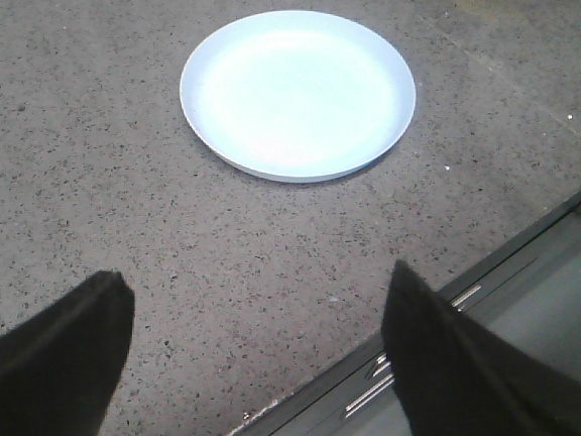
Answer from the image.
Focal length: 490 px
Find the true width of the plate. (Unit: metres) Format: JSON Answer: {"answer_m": 0.181}
